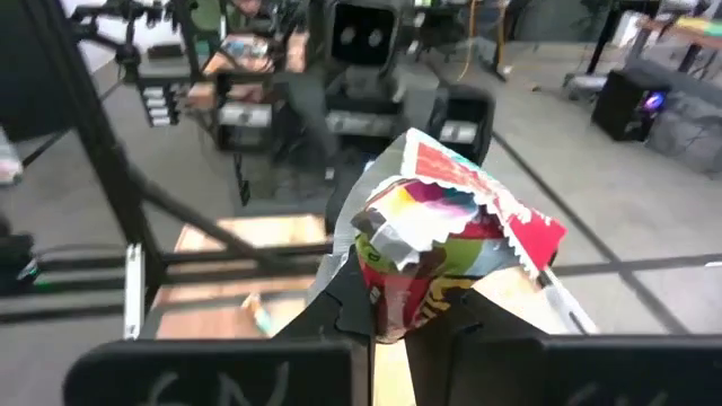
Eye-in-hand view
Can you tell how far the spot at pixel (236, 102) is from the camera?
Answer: About 0.224 meters.
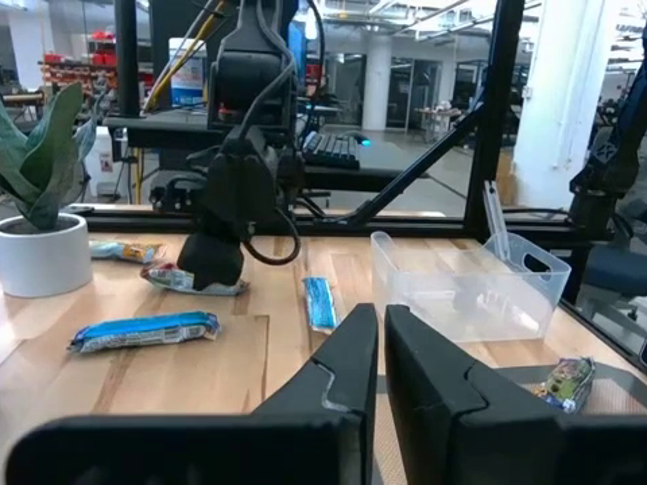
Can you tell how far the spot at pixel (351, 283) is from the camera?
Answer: About 0.593 meters.
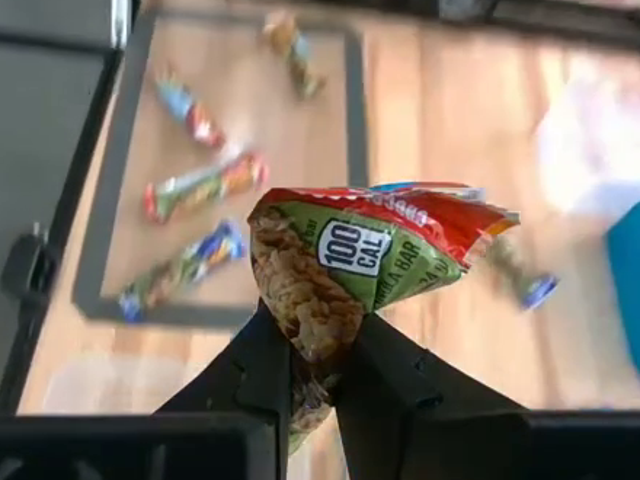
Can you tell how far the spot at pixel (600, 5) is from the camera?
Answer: About 0.702 meters.
